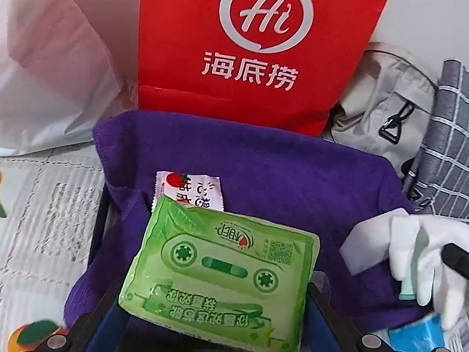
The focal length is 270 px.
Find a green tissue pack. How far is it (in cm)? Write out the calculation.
Position in the image: (222, 276)
Edge pixels: (135, 255), (306, 298)
Span in pixels = sqrt((306 - 135)^2 + (298 - 255)^2) = 176 px
True span ≈ 6.8 cm
Depth = focal length * true span / span in pixels = 270 * 6.8 / 176 = 10.4 cm
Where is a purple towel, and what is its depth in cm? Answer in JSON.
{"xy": [285, 182], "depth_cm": 28.7}
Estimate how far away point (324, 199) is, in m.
0.286
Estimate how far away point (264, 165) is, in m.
0.293
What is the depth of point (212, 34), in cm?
21.1
